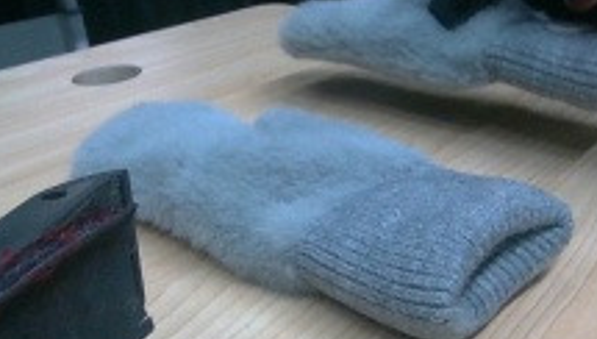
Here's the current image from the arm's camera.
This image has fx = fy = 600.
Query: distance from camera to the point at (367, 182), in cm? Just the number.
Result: 22.8
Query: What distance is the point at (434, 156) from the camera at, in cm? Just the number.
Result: 30.7
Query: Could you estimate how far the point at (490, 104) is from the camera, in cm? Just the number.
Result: 36.6
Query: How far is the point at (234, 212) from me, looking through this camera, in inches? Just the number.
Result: 8.9
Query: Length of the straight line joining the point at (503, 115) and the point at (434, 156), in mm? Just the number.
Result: 72
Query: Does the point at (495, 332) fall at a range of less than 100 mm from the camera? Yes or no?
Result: no
